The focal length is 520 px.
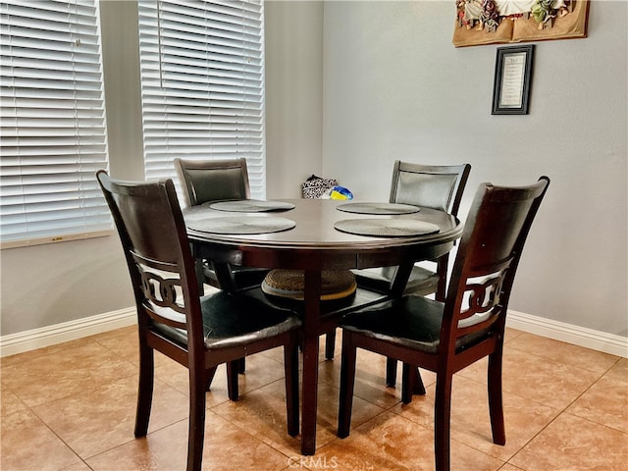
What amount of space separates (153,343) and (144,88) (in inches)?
69.4

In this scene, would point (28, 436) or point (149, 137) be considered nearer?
point (28, 436)

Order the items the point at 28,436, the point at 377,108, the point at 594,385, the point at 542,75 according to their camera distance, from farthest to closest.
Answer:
the point at 377,108, the point at 542,75, the point at 594,385, the point at 28,436

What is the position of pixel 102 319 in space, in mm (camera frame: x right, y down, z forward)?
(-1216, 483, 3000)

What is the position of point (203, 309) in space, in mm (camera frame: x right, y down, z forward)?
(-393, 264, 1855)

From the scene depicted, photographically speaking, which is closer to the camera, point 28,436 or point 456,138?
point 28,436

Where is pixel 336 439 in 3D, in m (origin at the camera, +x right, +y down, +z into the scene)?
(0.08, 0.77, 1.96)

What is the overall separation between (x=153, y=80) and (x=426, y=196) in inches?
67.5

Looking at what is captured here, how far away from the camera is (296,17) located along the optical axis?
3.71m

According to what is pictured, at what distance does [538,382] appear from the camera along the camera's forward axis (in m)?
2.46

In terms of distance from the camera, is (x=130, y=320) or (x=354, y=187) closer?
(x=130, y=320)

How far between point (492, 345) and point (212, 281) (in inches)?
48.8

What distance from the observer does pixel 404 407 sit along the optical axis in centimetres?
220

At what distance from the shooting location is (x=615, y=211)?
8.87 feet

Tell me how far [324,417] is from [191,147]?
6.37ft

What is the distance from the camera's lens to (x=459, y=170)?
255 centimetres

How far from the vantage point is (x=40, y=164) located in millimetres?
2668

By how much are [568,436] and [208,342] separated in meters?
1.43

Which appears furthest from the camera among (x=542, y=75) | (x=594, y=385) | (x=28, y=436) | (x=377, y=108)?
(x=377, y=108)

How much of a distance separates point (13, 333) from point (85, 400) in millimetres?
756

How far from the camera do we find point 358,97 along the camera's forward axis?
12.4ft

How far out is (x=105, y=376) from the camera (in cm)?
246

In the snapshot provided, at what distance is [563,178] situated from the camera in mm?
2855
